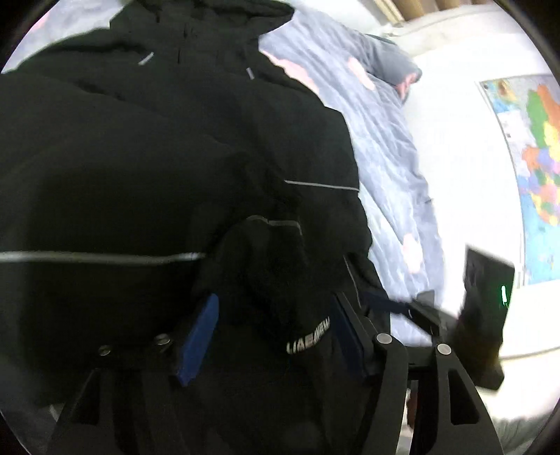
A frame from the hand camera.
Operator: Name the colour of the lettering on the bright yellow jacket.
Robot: The jacket is black; its lettering is white
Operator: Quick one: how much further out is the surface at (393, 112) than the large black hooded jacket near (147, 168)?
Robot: 43.9cm
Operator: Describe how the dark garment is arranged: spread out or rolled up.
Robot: spread out
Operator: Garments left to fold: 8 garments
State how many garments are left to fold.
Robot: 8 garments
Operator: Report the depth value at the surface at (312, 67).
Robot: 33.3cm
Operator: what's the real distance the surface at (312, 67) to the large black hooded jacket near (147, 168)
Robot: 39.3cm
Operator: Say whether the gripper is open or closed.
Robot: open
